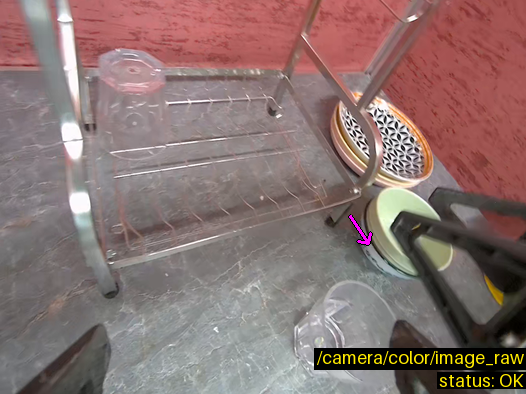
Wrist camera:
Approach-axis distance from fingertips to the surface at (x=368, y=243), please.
23.8 cm

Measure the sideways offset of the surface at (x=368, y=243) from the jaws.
Right 16.3 cm

